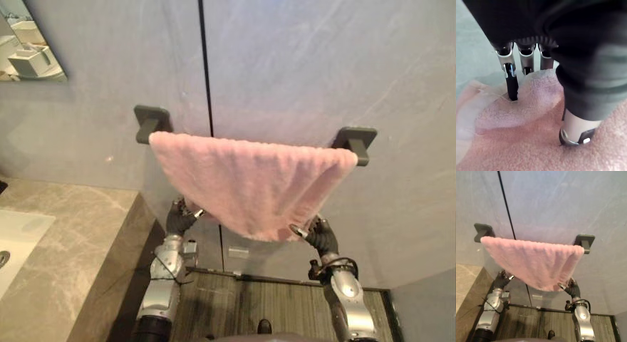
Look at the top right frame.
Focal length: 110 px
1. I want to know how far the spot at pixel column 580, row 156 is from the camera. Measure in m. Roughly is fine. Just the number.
0.10
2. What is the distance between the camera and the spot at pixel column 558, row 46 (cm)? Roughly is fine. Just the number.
7
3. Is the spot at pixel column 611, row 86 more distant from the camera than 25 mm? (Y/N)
Y
